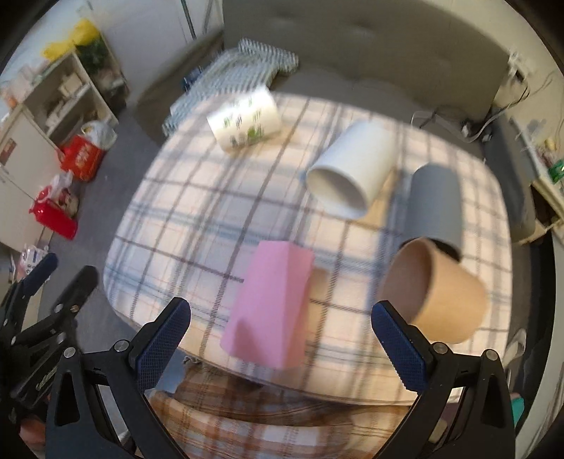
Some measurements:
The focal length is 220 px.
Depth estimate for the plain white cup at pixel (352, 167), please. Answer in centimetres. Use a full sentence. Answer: The estimated depth of the plain white cup at pixel (352, 167) from the camera is 17.3 cm.
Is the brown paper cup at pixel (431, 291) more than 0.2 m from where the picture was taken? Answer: no
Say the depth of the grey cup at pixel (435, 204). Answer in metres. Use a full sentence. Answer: Relative to the camera, the grey cup at pixel (435, 204) sits at a depth of 0.166 m.
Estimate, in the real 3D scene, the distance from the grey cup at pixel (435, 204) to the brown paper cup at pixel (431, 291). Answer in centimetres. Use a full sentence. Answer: Measured point to point, the grey cup at pixel (435, 204) and the brown paper cup at pixel (431, 291) are 9.1 cm apart.
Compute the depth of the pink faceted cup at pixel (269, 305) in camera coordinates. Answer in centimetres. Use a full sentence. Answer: From the lens, the pink faceted cup at pixel (269, 305) is about 14.7 cm away.
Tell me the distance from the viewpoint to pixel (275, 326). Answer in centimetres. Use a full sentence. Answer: Pixel (275, 326) sits 14.0 cm from the camera.
